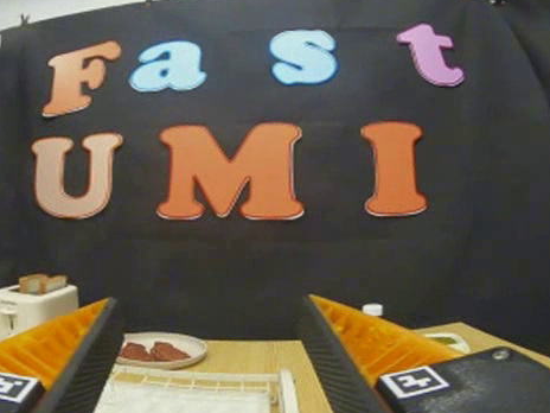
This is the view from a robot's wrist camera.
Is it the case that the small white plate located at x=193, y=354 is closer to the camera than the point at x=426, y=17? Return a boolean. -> true
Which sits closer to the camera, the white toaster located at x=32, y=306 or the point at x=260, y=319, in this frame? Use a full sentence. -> Measured from the camera, the closer of the white toaster located at x=32, y=306 and the point at x=260, y=319 is the white toaster located at x=32, y=306.
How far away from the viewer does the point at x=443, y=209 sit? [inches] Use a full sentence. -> From where the picture was taken, the point at x=443, y=209 is about 35.4 inches away.
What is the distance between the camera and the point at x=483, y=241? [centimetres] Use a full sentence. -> Along the camera's viewing axis, the point at x=483, y=241 is 89.4 centimetres out.
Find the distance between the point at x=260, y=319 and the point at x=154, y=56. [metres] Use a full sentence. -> The distance of the point at x=260, y=319 from the point at x=154, y=56 is about 0.823 metres.
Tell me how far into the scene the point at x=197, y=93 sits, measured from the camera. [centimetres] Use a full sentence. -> In this image, the depth of the point at x=197, y=93 is roughly 92.8 centimetres.
